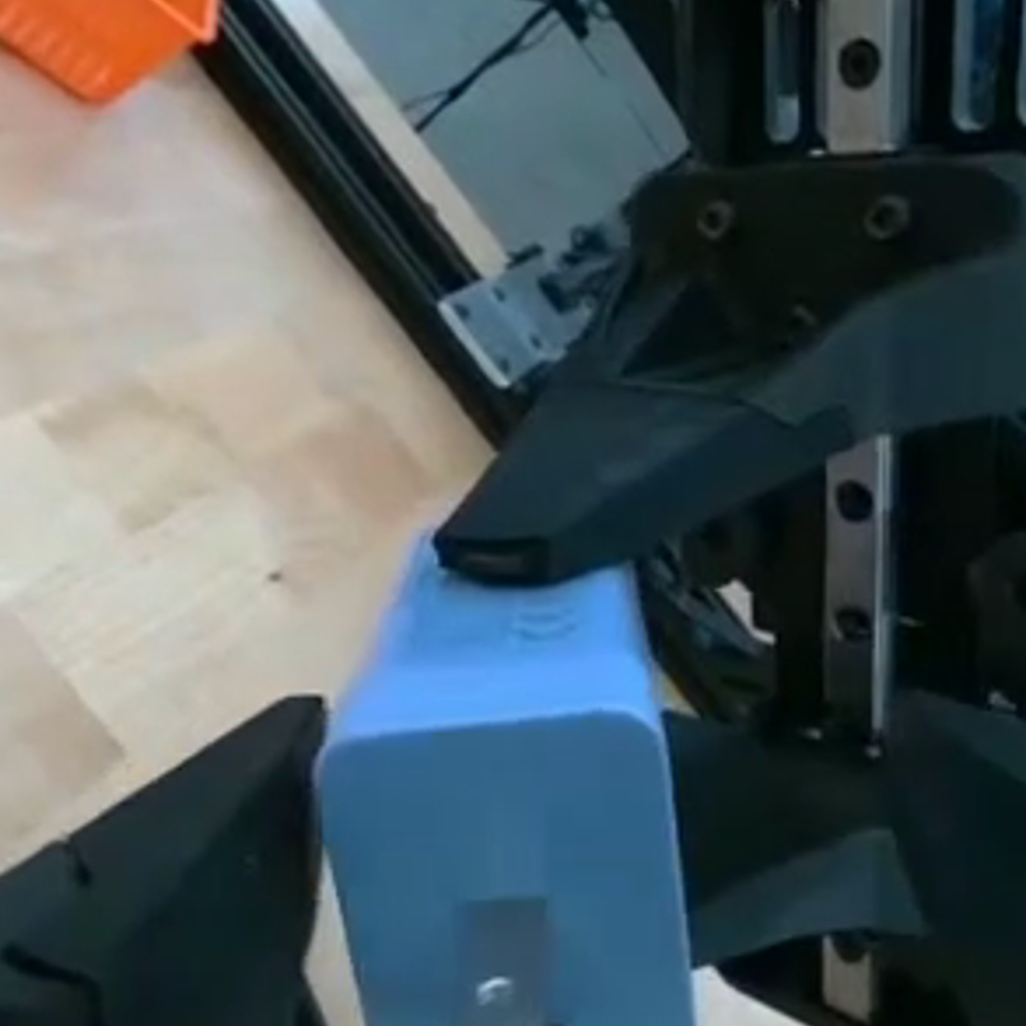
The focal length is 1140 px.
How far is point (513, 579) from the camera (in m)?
0.115
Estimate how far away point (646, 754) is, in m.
0.088
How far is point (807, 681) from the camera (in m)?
0.181
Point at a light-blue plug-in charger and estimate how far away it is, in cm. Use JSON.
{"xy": [495, 761], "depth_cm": 8.7}
